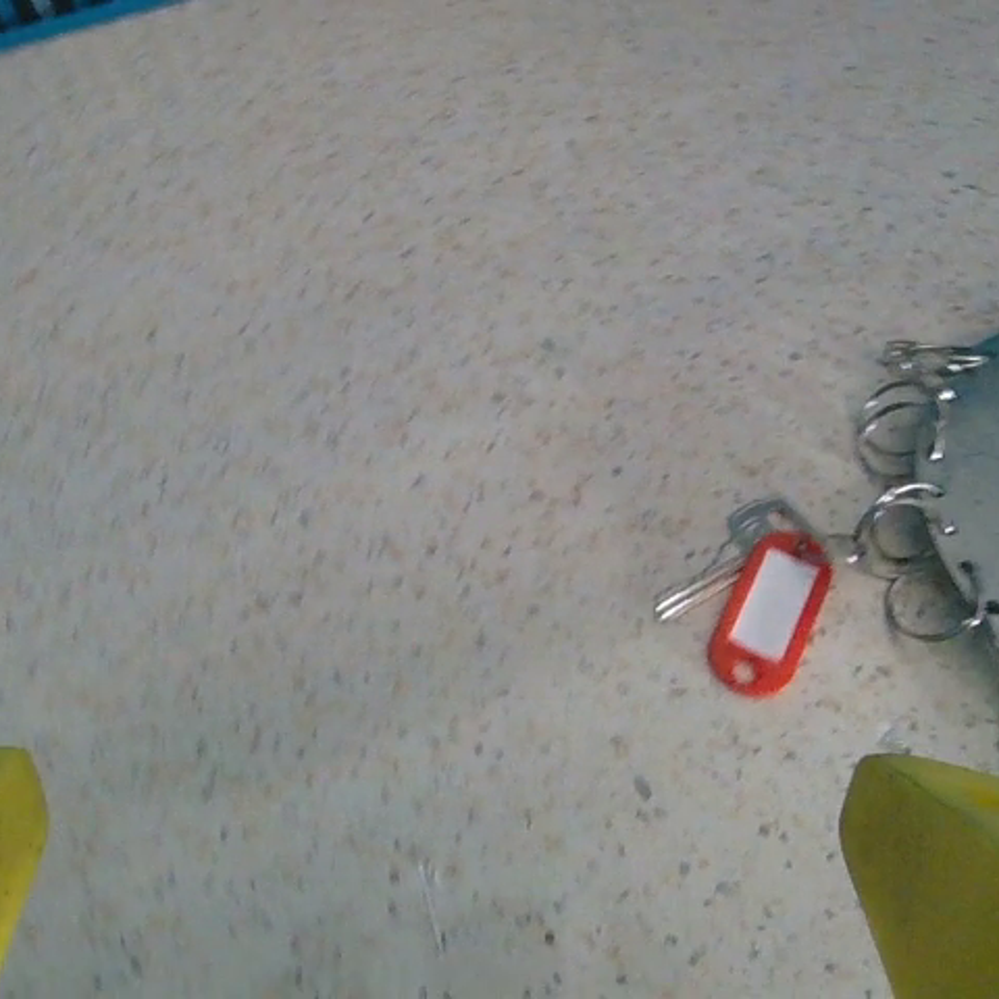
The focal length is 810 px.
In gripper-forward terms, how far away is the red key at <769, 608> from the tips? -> About 11.6 cm.
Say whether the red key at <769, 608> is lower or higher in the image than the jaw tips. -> Higher.
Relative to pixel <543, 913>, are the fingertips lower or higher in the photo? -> Higher.
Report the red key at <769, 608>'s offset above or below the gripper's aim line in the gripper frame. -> Down by 5.4 cm.
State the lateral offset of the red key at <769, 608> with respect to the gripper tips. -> Right by 8.9 cm.
